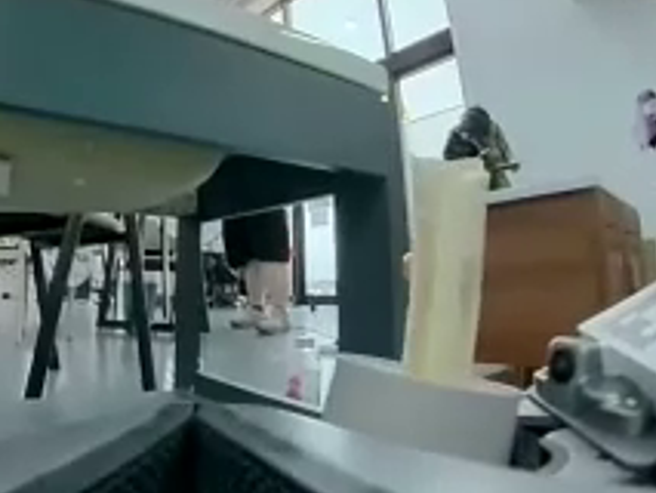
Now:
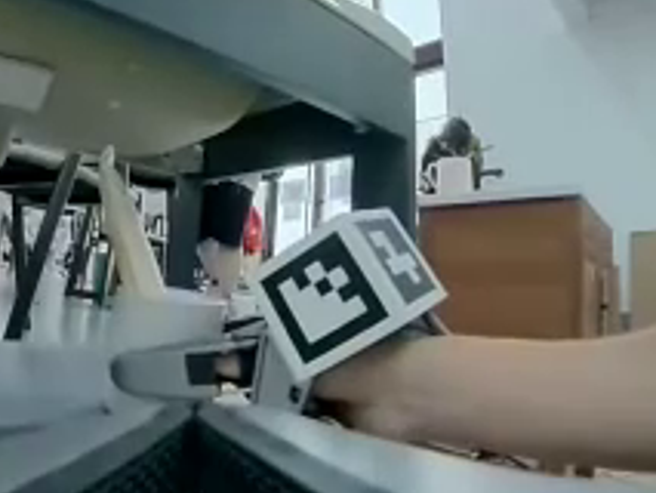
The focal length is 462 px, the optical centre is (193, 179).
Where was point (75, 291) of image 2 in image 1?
[106, 321]
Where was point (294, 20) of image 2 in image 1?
[256, 82]
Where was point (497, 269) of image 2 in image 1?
[519, 270]
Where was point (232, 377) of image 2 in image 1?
hidden
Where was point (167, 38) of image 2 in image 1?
[109, 126]
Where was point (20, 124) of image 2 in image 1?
out of view
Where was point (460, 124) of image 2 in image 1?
[478, 113]
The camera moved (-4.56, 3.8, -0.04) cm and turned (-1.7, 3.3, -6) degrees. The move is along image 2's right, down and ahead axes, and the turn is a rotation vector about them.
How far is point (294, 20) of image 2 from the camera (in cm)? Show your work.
Match in image 1: (256, 82)
Lens distortion: too large to triangulate
Depth by eye ≈ 32.0 cm
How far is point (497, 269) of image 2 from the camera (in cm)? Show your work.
Match in image 1: (519, 270)
Lens distortion: too large to triangulate
Depth by eye ≈ 88.5 cm
